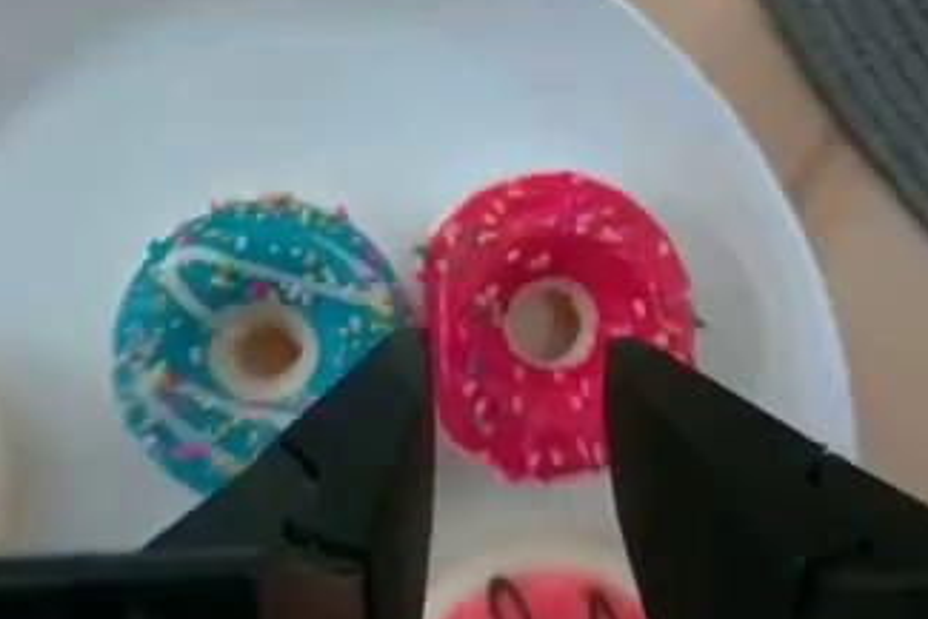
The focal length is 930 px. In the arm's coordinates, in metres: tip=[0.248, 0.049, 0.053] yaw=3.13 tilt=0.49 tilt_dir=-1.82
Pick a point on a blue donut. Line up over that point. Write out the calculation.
Blue donut: pixel (264, 269)
Spot straight below the gripper: (479, 359)
Gap right in the image ≈ -0.034 m
Gap up in the image ≈ 0.015 m
Image right, in the arm's axes = (cos(yaw), sin(yaw)) = (cos(3.13), sin(3.13)) = (-1.000, 0.012)
Image up, in the arm's axes = (-sin(yaw), cos(yaw)) = (-0.012, -1.000)
Move = gap right × image right + gap up × image up = -0.034 × (-1.000, 0.012) + 0.015 × (-0.012, -1.000) = (0.034, -0.015) m
Goal = tip + move = (0.248, 0.049) + (0.034, -0.015) = (0.282, 0.034) m
Length of the move = √(0.034² + (-0.015)²) = 0.037 m
Lined up already (within 0.02 m)? 0.037 ≥ 0.02, so no
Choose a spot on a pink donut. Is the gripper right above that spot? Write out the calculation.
Pink donut: pixel (549, 241)
Spot straight below the gripper: (479, 359)
Gap right in the image ≈ 0.012 m
Gap up in the image ≈ 0.019 m
Image right, in the arm's axes = (cos(yaw), sin(yaw)) = (cos(3.13), sin(3.13)) = (-1.000, 0.012)
Image up, in the arm's axes = (-sin(yaw), cos(yaw)) = (-0.012, -1.000)
Move = gap right × image right + gap up × image up = 0.012 × (-1.000, 0.012) + 0.019 × (-0.012, -1.000) = (-0.012, -0.019) m
Goal = tip + move = (0.248, 0.049) + (-0.012, -0.019) = (0.236, 0.030) m
Length of the move = √((-0.012)² + (-0.019)²) = 0.022 m
Lined up (within 0.02 m)? 0.022 ≥ 0.02, so no
